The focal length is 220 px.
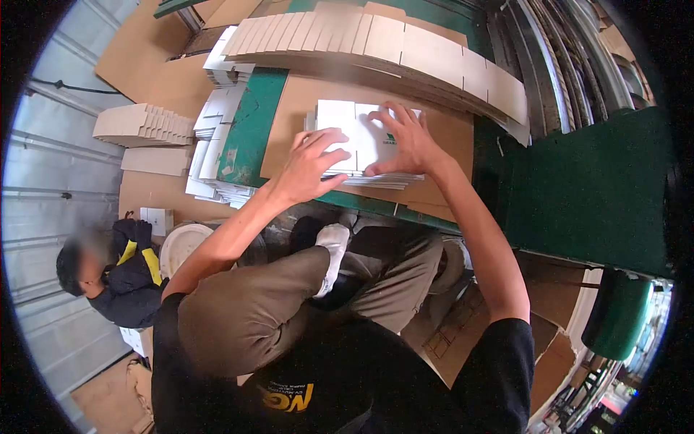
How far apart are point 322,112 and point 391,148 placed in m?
0.146

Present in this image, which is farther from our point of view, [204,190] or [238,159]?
[204,190]

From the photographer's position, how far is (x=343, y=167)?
1.286 ft

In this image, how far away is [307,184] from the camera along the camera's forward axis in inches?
13.78

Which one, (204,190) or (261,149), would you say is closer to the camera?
(261,149)

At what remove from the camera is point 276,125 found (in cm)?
47.8

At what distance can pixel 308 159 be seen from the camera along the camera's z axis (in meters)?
0.334

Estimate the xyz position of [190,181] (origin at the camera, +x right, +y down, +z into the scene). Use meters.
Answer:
(-0.610, -0.135, 0.726)

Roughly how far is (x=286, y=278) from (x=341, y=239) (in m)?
0.319

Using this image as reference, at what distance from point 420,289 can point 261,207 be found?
492 millimetres

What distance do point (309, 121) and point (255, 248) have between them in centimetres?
63.6

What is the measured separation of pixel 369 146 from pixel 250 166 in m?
0.275

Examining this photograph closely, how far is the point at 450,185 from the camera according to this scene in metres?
0.303

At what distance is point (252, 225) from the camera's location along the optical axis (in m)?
0.321

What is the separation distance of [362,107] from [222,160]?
349 millimetres

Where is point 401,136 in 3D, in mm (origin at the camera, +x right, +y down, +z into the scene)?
(101, -135, 357)

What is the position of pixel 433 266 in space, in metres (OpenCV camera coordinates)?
(0.275, 0.156, 0.622)

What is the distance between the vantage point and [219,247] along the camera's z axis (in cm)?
29.8

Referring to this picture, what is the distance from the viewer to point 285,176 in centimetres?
33.7

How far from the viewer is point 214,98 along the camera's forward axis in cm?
73.2
